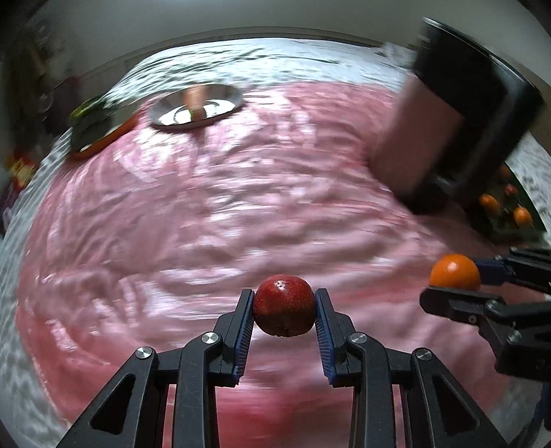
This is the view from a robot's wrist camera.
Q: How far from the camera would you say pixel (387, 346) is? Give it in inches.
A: Looks like 5.1 in.
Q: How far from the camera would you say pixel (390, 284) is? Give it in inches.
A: Looks like 6.5 in.
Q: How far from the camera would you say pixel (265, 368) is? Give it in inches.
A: Looks like 4.9 in.
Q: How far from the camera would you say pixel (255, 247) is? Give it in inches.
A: Looks like 7.4 in.
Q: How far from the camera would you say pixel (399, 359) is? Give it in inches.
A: Looks like 2.5 in.
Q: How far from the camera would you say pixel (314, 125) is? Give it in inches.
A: Looks like 12.2 in.
